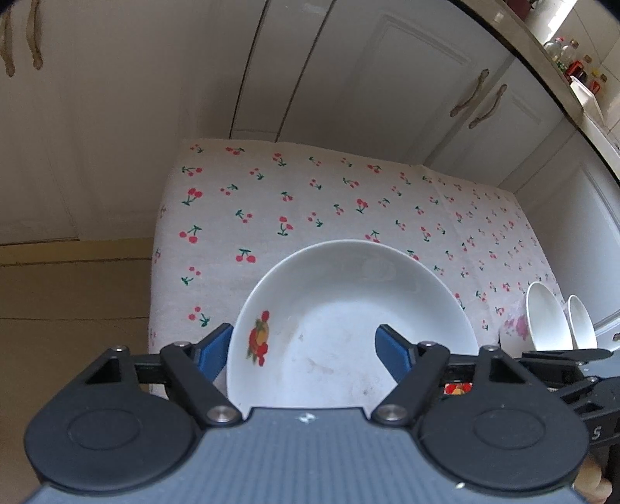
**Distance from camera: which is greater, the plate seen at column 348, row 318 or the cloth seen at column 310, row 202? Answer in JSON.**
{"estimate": "cloth"}

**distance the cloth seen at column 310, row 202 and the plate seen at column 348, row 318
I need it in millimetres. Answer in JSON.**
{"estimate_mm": 103}

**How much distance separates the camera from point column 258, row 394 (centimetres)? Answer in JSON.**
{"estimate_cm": 14.4}

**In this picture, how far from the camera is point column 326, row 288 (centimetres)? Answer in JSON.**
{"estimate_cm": 19.4}

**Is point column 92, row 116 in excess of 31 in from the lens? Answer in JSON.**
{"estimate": false}

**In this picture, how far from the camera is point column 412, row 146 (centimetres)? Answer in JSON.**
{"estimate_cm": 58.3}

